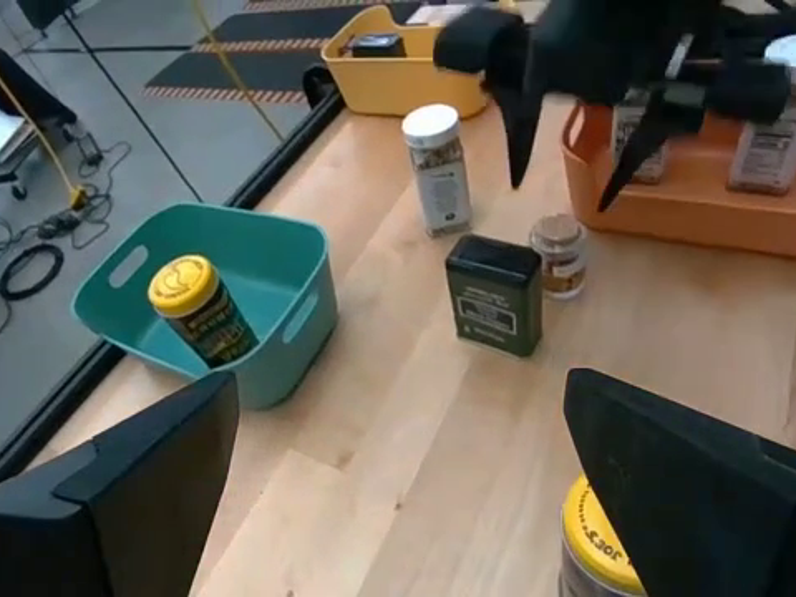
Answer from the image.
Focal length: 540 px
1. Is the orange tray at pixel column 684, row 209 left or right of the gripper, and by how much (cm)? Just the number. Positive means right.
23.2
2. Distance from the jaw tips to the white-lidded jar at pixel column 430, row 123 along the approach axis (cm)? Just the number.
35.0
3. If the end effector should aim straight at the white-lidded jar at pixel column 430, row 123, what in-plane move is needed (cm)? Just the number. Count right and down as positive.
[5.6, -4.5]
